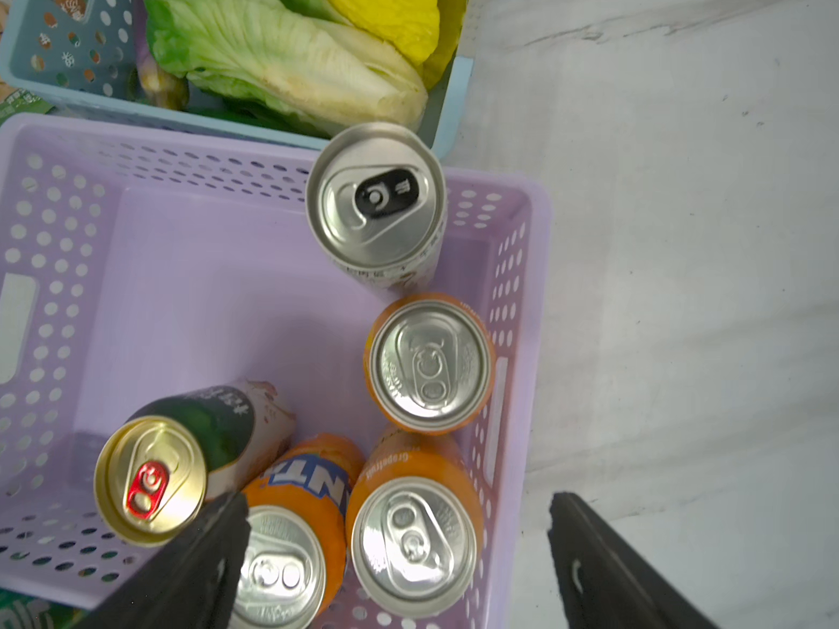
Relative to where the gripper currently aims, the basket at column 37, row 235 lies 24.9 cm to the left and 1.9 cm up.
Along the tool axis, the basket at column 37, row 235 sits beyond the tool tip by 17.5 cm.
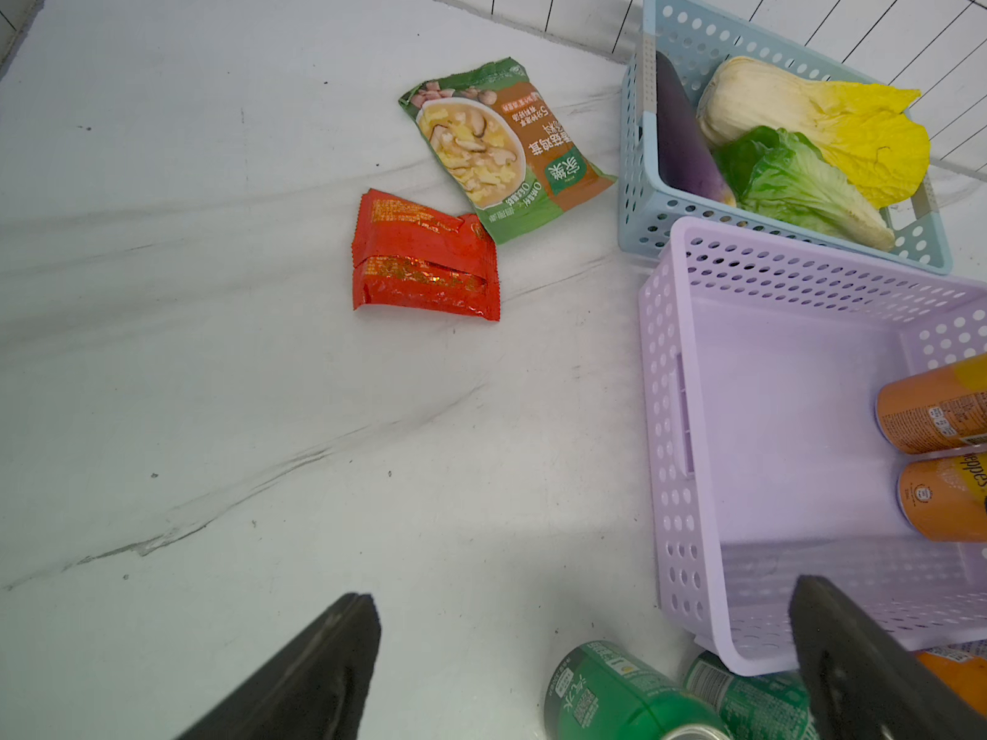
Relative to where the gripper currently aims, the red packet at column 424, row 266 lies 8.7 cm to the left and 2.1 cm up.
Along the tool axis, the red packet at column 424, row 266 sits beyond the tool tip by 21.7 cm.
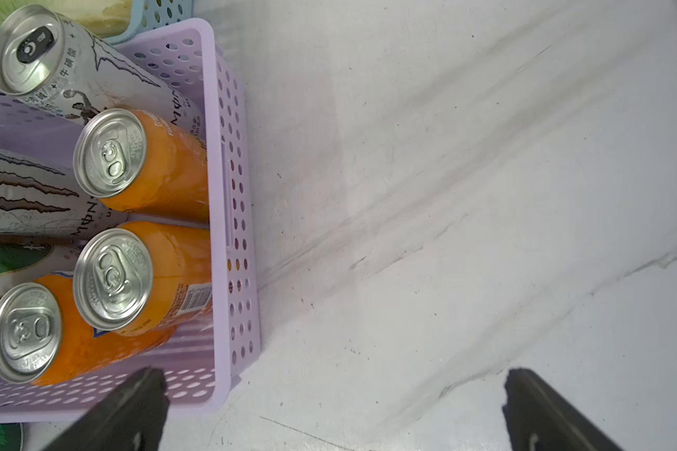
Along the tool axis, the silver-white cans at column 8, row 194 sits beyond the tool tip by 14.4 cm.
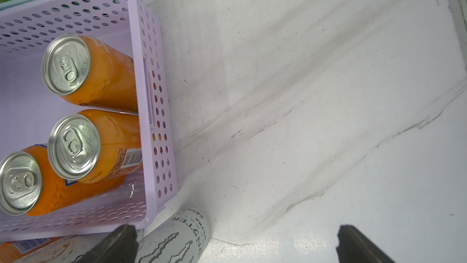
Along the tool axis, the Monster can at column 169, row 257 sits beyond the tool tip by 4.7 cm.
